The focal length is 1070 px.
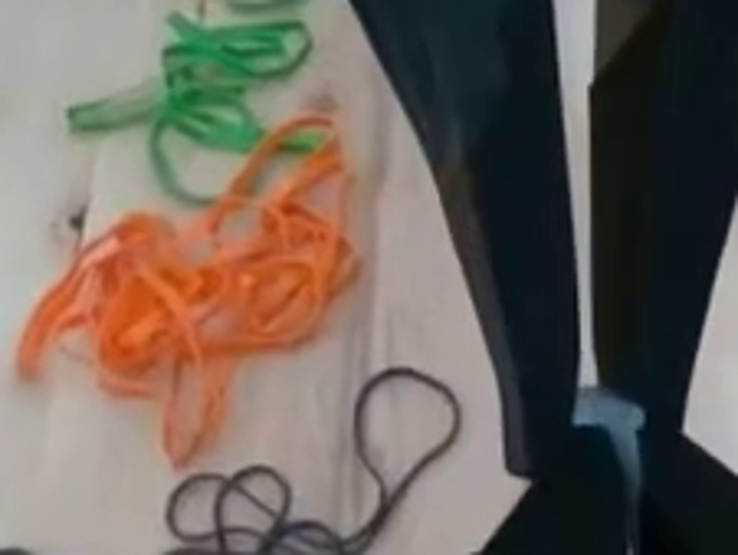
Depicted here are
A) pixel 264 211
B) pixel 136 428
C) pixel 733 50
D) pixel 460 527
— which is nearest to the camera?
pixel 733 50

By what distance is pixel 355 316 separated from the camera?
1.416 ft

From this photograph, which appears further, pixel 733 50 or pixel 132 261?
pixel 132 261

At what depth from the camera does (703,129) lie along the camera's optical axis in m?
0.11

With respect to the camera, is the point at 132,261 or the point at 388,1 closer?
the point at 388,1

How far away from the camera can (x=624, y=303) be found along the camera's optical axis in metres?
0.11

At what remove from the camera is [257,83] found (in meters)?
0.51

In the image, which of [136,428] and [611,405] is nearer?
[611,405]

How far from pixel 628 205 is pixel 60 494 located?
0.34 m

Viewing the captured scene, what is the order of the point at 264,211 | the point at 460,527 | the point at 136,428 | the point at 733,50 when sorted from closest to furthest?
the point at 733,50, the point at 460,527, the point at 136,428, the point at 264,211

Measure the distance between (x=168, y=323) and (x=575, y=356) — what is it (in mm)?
331

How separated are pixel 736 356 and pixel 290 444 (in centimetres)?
17.1

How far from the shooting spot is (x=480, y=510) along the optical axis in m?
0.38

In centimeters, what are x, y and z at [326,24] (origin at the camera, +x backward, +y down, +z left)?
(-52.1, -12.0, 1.8)

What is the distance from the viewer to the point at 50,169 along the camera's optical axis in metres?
0.50

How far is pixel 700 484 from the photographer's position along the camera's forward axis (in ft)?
0.29

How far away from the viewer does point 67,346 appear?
44.6cm

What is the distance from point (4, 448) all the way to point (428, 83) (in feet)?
1.16

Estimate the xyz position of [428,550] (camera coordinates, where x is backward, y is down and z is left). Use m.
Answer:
(-0.374, 0.095, -0.021)

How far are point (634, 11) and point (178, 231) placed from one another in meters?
0.36

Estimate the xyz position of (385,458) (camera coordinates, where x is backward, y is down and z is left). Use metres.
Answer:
(-0.396, 0.066, -0.007)

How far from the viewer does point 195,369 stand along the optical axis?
0.43 metres

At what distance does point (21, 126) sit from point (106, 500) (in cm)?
19.7
